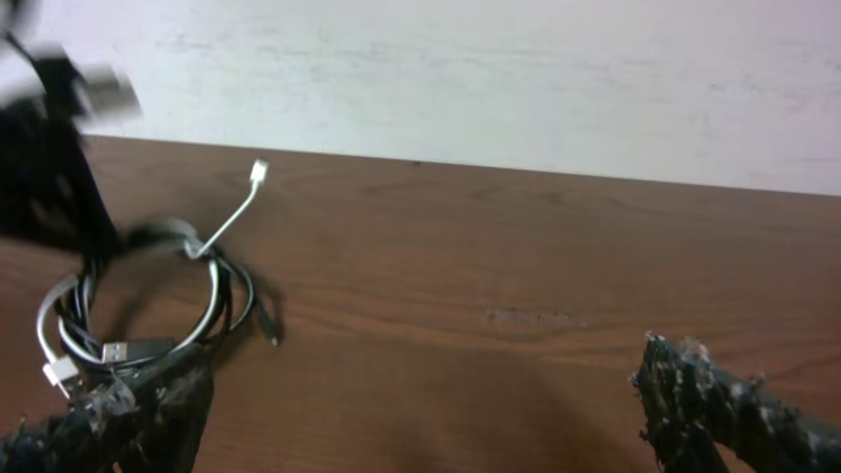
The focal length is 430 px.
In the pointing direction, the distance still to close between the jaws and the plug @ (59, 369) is 142 millimeters.
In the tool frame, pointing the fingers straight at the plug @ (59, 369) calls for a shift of 235 millimeters left and 125 millimeters down.
